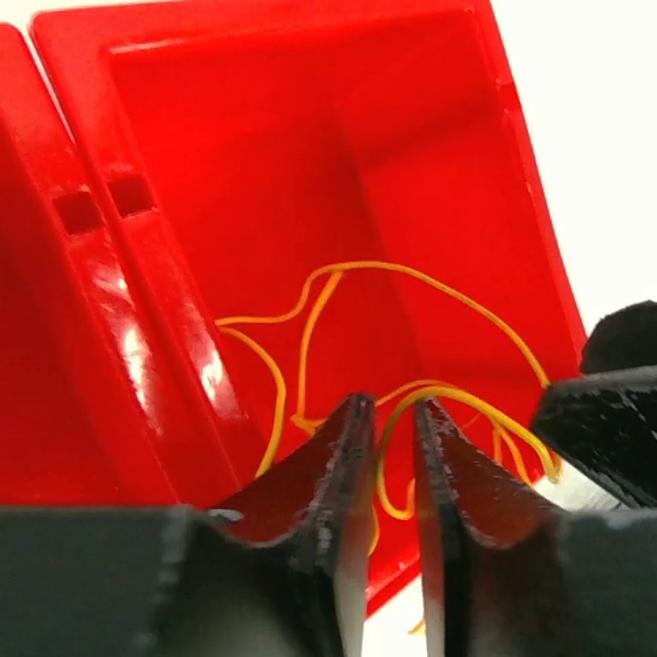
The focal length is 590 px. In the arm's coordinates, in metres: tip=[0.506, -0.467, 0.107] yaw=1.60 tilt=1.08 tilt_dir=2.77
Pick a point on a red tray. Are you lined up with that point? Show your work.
Red tray: pixel (300, 130)
Where the gripper would land if it went straight down: (265, 397)
Gap right in the picture ≈ 0.011 m
Gap up in the picture ≈ 0.101 m
Picture right, in the arm's axes = (cos(yaw), sin(yaw)) = (cos(1.60), sin(1.60)) = (-0.029, 1.000)
Picture up, in the arm's axes = (-sin(yaw), cos(yaw)) = (-1.000, -0.029)
Move = gap right * picture right + gap up * picture up = 0.011 * (-0.029, 1.000) + 0.101 * (-1.000, -0.029) = (-0.101, 0.008) m
Goal = tip + move = (0.506, -0.467) + (-0.101, 0.008) = (0.405, -0.459) m
Length of the move = sqrt((-0.101)^2 + 0.008^2) = 0.101 m
Lined up (within 0.02 m)? 0.101 >= 0.02, so no
